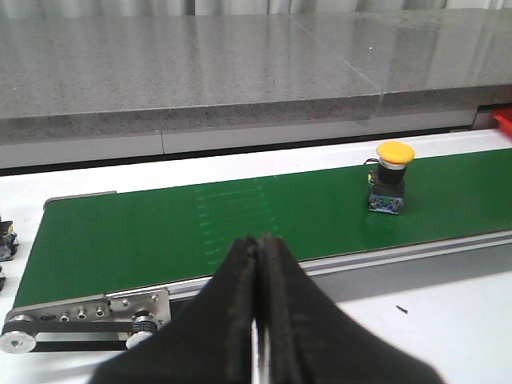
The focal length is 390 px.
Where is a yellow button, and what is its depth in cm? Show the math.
Position in the image: (395, 152)
Opposite edges: (377, 152), (414, 152)
Span in pixels = 414 − 377 = 37 px
True span ≈ 3.8 cm
Distance = focal length × true span / span in pixels = 390 × 3.8 / 37 = 40.1 cm
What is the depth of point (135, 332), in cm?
33.8
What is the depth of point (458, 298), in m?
0.43
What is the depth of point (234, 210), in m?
0.44
